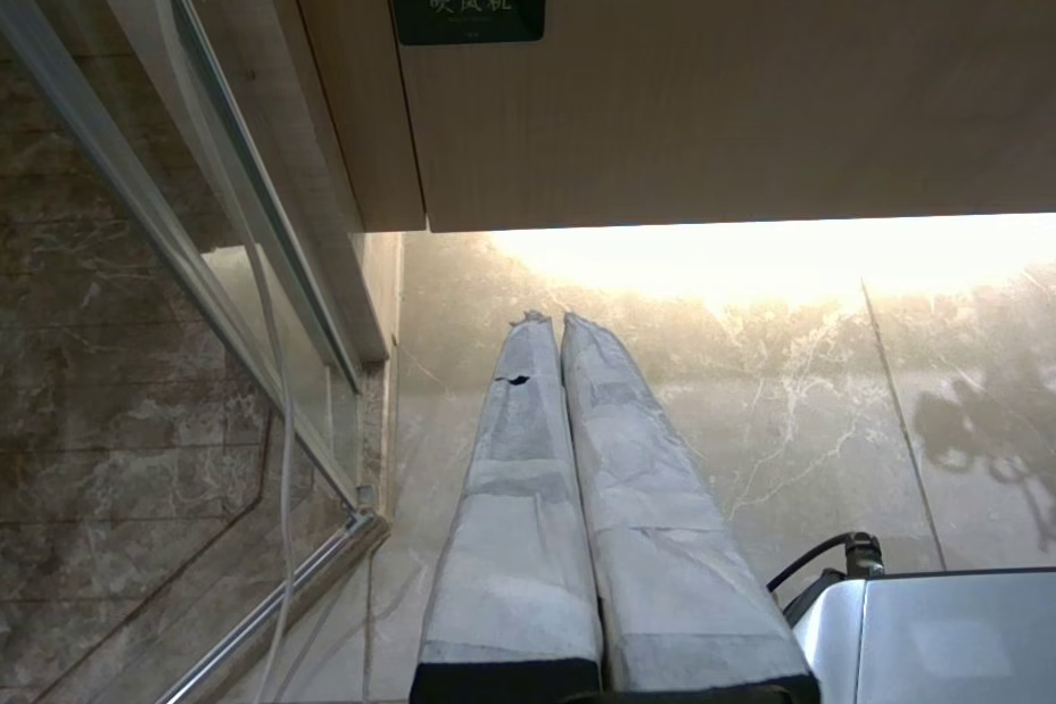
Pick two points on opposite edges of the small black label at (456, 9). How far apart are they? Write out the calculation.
True size ≈ 9.3 cm
Edges: (393, 12), (543, 7)
Size in pixels = √((543 - 393)² + (12 - 7)²) = 150 px
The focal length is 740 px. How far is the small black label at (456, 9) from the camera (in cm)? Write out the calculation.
Distance from the camera = focal length · true size / size in pixels = 740 · 9.3 / 150 = 45.9 cm
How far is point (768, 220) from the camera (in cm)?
66.4
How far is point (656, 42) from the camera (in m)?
0.484
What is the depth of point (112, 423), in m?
0.735
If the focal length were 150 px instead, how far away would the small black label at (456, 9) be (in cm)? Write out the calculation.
Distance from the camera = focal length · true size / size in pixels = 150 · 9.3 / 150 = 9.3 cm
